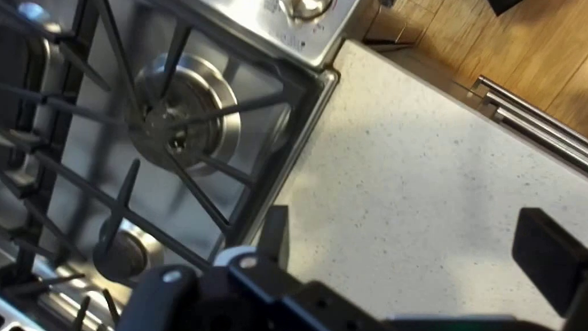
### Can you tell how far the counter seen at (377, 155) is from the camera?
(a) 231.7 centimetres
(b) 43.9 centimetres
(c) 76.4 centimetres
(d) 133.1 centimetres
b

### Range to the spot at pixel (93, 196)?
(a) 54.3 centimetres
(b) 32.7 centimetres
a

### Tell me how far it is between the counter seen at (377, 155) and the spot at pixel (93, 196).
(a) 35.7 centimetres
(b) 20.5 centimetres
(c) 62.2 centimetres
a

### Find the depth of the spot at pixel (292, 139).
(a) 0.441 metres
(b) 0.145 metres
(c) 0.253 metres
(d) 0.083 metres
a

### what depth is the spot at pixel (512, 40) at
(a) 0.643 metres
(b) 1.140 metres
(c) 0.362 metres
b

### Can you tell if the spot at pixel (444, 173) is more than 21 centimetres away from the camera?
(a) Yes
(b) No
a

